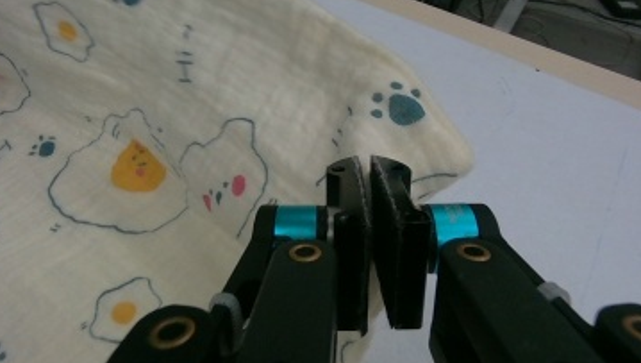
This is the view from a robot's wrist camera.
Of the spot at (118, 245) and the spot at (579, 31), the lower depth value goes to the spot at (118, 245).
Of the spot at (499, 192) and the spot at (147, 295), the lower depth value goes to the spot at (147, 295).
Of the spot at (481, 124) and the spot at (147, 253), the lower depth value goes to the spot at (147, 253).
